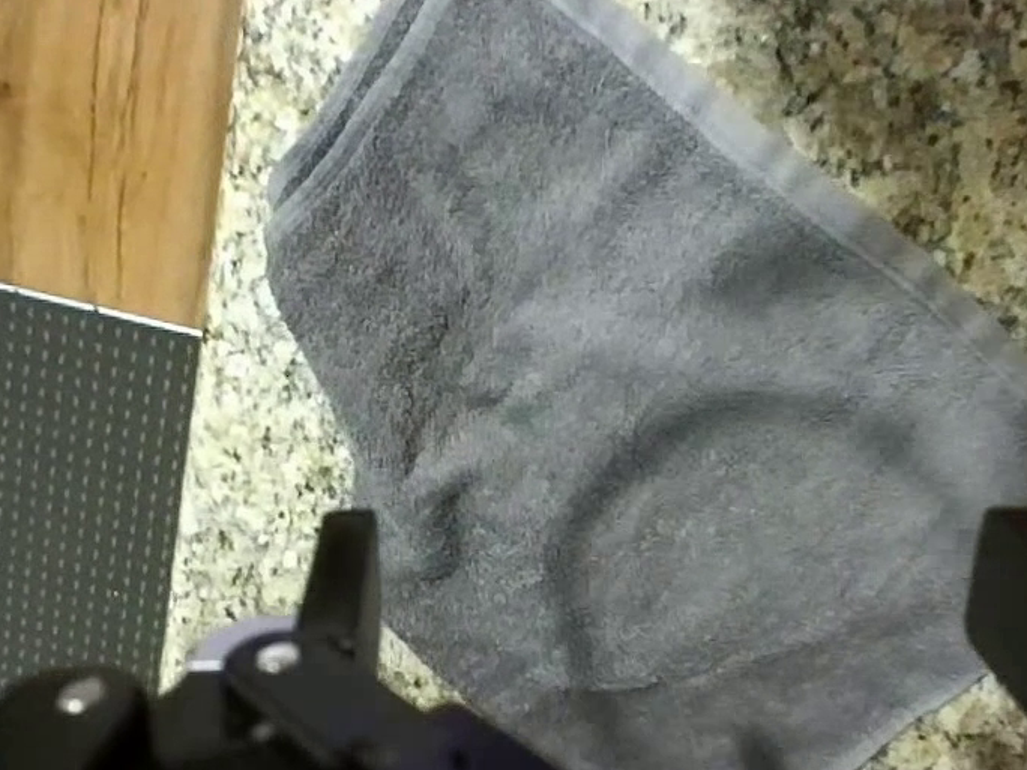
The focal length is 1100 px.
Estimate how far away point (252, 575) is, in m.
0.593
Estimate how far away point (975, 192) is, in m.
0.482
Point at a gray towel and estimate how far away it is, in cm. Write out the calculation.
Location: (694, 415)
Opposite edges: (292, 150), (957, 688)
Size in pixels = √((957 - 292)² + (688 - 150)²) = 855 px
True size ≈ 40.1 cm
Distance = focal length × true size / size in pixels = 1100 × 40.1 / 855 = 51.6 cm
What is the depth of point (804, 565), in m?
0.511
